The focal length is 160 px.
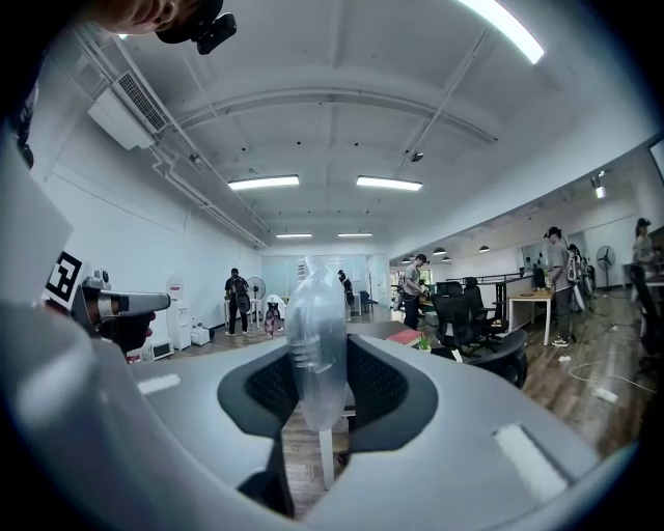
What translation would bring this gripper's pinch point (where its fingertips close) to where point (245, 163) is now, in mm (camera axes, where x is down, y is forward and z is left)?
(-2112, 2638, 1833)

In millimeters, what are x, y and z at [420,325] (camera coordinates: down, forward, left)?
(1666, 3563, -2274)

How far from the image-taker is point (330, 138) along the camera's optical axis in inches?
93.83

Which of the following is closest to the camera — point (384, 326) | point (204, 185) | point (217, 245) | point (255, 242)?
point (384, 326)

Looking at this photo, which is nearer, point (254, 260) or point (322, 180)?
point (322, 180)

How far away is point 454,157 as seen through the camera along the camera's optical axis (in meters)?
2.446

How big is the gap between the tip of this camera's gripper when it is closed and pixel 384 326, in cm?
162.2

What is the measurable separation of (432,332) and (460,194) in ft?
10.214

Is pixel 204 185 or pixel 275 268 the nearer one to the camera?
pixel 204 185

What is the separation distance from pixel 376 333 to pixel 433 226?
3.768m

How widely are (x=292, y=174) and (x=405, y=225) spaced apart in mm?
4331

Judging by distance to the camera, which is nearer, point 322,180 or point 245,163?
point 245,163

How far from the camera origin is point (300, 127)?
6.863 feet

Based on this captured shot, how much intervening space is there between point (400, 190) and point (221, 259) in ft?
18.058

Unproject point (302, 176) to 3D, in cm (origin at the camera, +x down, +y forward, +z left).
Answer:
(-202.6, 347.9, 72.6)

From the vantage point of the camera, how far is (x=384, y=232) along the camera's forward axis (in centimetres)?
644.3

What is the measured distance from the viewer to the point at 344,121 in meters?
2.018

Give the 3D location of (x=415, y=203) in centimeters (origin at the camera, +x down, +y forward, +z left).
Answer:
(-179.1, 443.0, -260.7)

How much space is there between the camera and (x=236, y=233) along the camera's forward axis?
15.269 feet

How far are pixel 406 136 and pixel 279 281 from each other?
600.1 centimetres

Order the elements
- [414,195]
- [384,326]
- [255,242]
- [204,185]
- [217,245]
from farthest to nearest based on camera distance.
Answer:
[255,242] > [414,195] > [217,245] > [204,185] > [384,326]

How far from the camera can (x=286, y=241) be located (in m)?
6.236

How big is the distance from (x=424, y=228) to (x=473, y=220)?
168.0cm

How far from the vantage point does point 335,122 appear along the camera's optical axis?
2.044 metres

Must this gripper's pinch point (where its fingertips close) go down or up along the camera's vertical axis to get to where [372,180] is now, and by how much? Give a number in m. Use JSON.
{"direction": "up", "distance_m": 1.367}

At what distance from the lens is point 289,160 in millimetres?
2872

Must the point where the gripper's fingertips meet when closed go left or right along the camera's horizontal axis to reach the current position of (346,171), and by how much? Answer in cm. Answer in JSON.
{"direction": "right", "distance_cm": 32.2}
